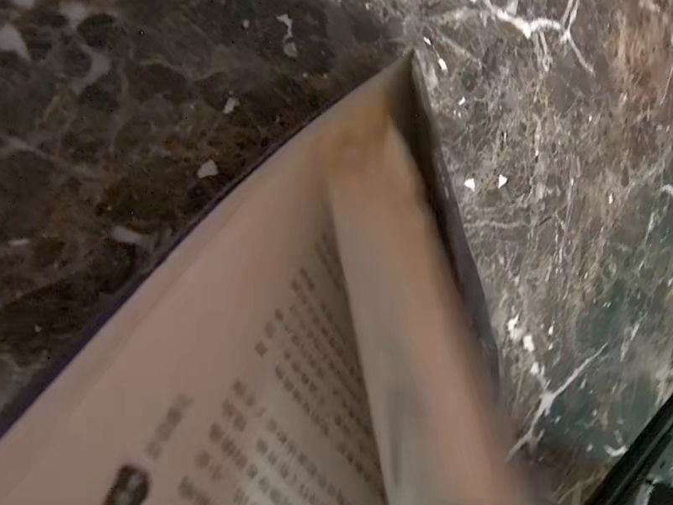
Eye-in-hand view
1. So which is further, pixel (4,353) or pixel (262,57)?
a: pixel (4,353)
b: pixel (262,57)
b
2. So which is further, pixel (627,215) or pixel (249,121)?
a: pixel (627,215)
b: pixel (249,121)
a
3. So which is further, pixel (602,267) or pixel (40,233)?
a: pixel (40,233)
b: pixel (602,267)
b
